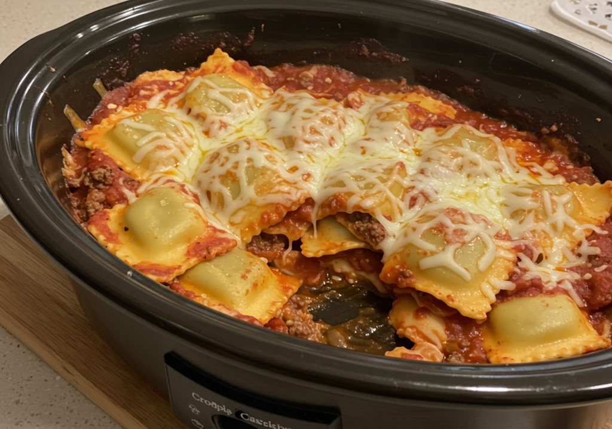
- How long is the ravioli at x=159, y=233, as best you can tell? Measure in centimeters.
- 6.6 cm
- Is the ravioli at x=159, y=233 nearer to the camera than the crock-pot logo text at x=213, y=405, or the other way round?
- The crock-pot logo text
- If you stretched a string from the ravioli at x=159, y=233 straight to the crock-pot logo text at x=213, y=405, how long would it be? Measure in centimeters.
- 9.1 cm
